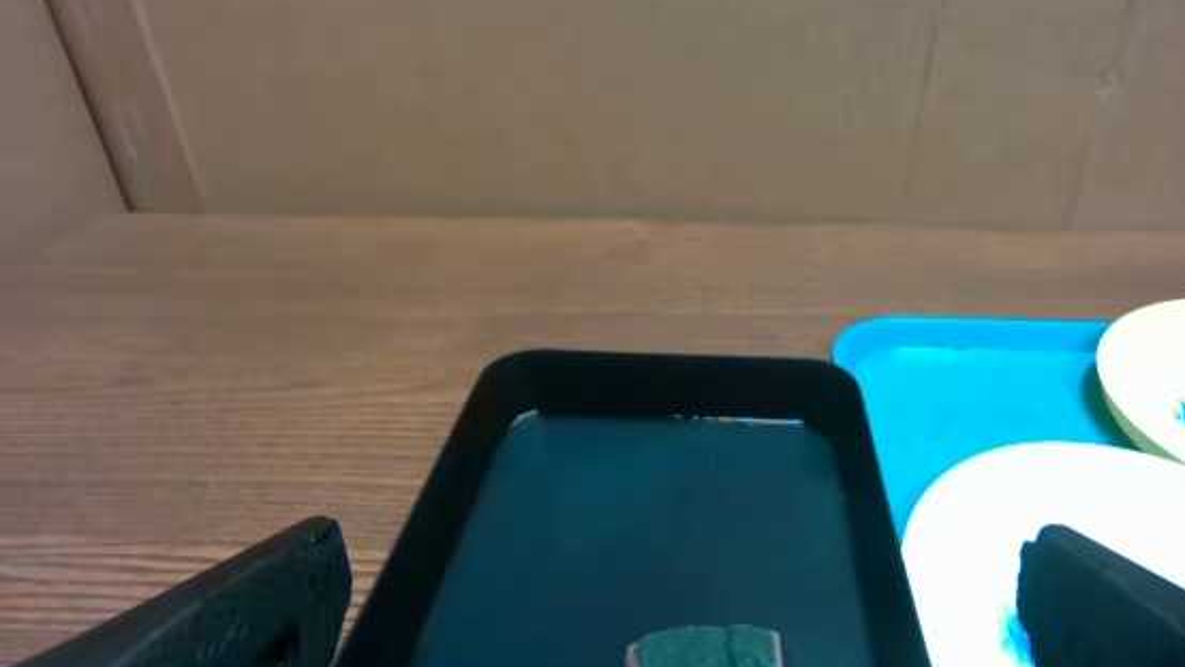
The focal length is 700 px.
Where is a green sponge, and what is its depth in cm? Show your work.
Location: (696, 659)
Edges: (627, 658), (779, 658)
Size in pixels = 779 − 627 = 152 px
True size ≈ 5.1 cm
Depth = focal length × true size / size in pixels = 700 × 5.1 / 152 = 23.5 cm
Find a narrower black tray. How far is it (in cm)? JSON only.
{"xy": [653, 497], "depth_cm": 32.5}
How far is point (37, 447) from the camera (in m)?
0.36
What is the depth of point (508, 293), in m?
0.51
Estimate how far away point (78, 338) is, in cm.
45.2
